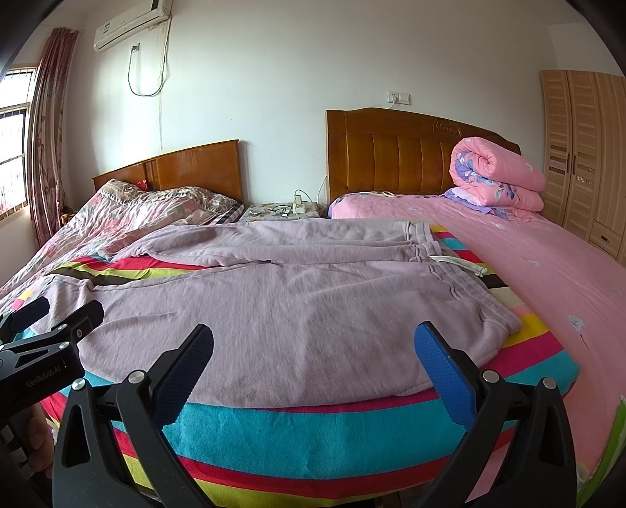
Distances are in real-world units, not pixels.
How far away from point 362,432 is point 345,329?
13.1 cm

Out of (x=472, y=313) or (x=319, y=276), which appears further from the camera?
(x=319, y=276)

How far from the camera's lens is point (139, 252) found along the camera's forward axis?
47.8cm

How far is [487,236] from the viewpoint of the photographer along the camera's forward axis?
2.673 ft

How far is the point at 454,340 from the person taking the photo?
0.233 meters

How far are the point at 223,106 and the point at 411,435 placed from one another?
192.6cm

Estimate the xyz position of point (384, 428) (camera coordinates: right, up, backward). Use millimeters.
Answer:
(58, -141, -159)

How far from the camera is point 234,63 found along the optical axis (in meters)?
1.253

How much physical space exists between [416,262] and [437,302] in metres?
0.105

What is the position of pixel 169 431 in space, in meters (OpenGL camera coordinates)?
(-0.130, -0.153, -0.144)

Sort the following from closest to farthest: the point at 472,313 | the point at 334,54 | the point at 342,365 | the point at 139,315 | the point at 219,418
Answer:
the point at 219,418
the point at 342,365
the point at 472,313
the point at 139,315
the point at 334,54

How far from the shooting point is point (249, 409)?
0.180 meters

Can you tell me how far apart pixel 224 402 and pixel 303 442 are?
0.082m

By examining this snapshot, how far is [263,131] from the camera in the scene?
4.953 ft

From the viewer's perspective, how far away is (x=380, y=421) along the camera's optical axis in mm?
165

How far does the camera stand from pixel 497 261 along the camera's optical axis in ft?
2.029
